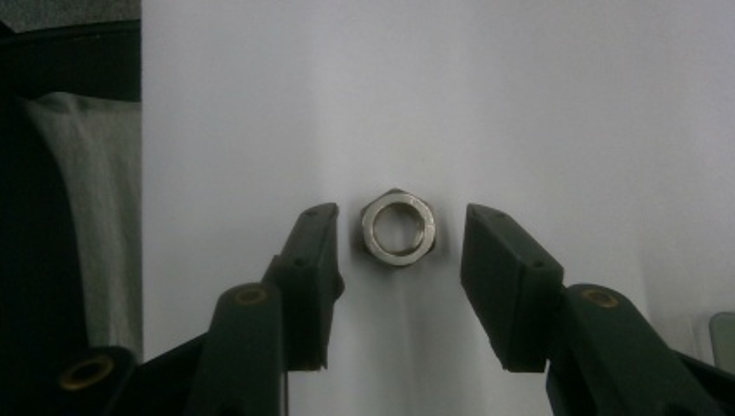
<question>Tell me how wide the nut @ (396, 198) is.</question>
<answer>2.1 centimeters</answer>
